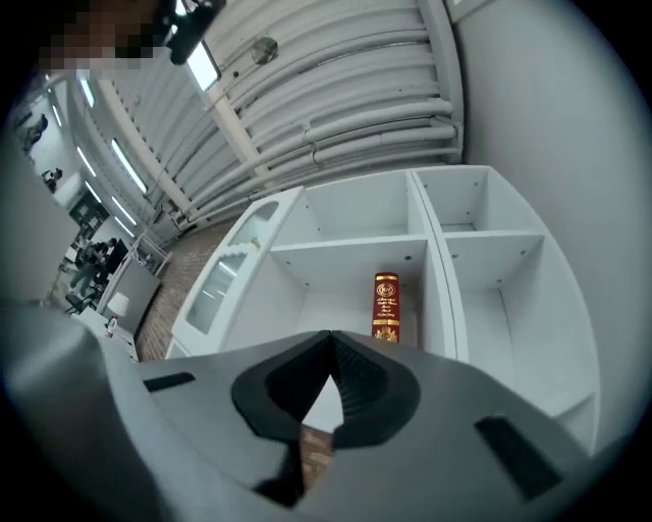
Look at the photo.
Operator: How far away does the spot at pixel (218,213) sit from the point where this was shot, in centimetres?
Robot: 167 centimeters
Operator: Looking at this photo, what's the depth of the book at (385,307), in centimetres?
Robot: 27 centimeters
Operator: Estimate how far from the lens the spot at pixel (234,166) is. Report lengths in centimetres.
Robot: 152 centimeters
Operator: Estimate how far from the lens the spot at pixel (271,263) is. Report lengths in centimetres.
Robot: 41 centimeters
